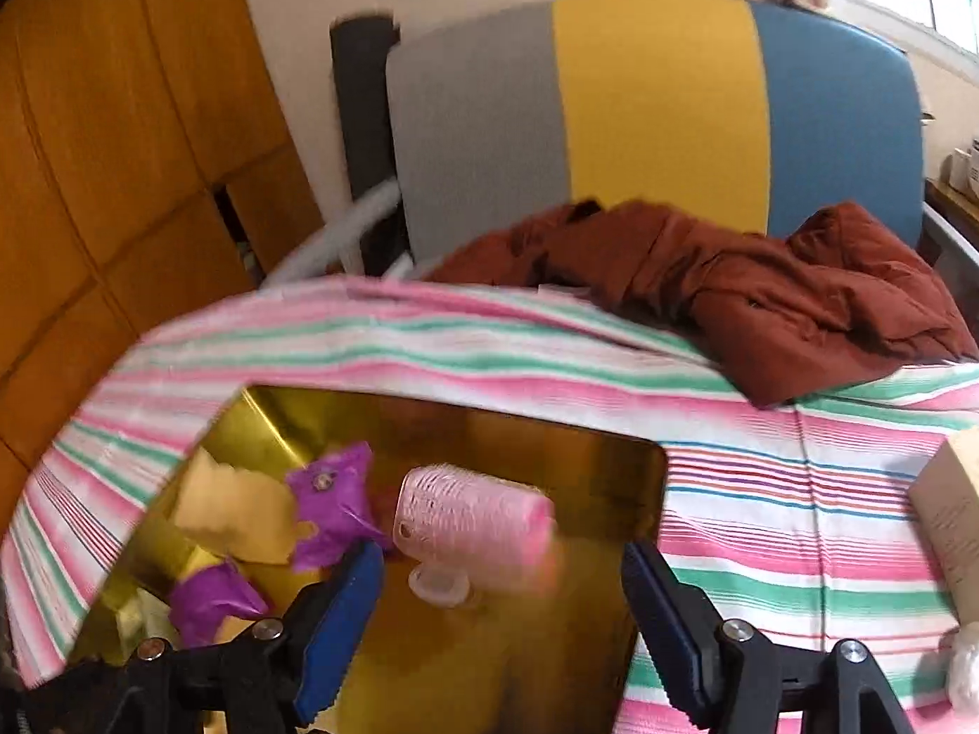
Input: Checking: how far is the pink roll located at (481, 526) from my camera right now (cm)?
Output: 17.9 cm
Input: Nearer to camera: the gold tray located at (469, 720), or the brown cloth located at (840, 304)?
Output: the gold tray
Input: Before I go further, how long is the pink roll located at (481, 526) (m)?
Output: 0.073 m
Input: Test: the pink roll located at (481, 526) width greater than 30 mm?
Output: yes
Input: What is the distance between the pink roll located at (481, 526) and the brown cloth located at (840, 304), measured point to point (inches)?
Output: 12.2 in
